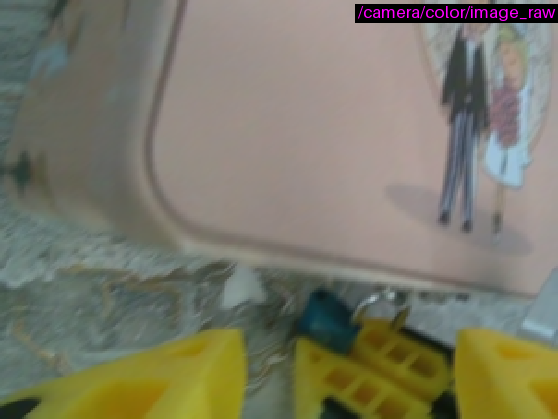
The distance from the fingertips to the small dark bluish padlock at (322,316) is 8.1 cm.
